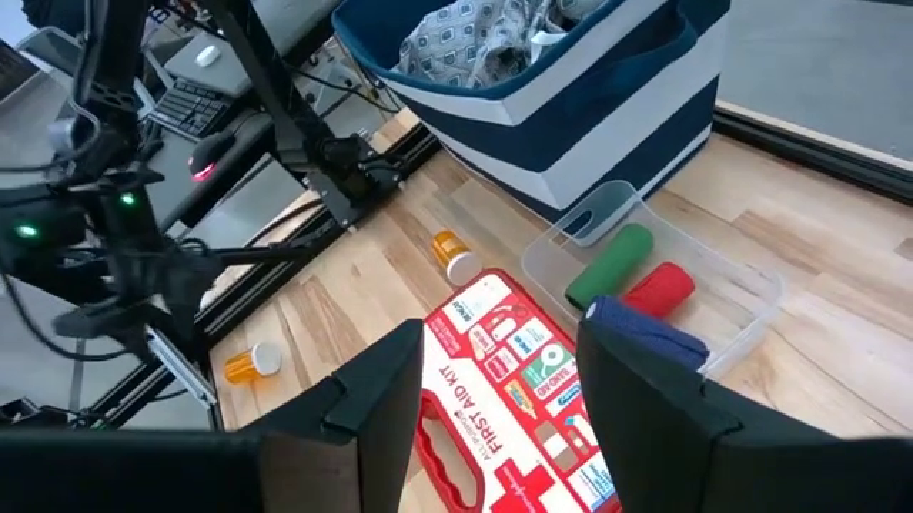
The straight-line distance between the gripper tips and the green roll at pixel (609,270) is 38.8 cm.
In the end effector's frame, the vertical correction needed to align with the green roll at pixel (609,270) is 12.0 cm down.
